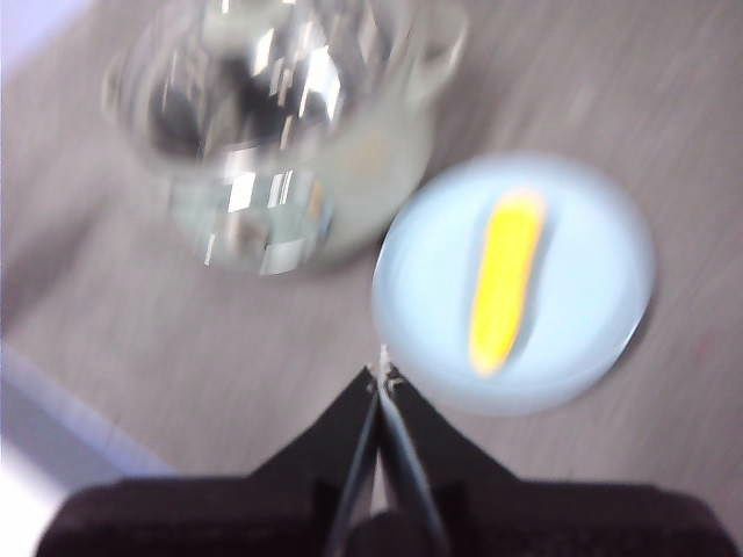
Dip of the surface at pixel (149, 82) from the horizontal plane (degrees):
52
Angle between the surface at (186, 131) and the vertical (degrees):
18
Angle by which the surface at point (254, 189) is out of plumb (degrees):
20
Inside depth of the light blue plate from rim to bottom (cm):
2.0
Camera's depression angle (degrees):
55
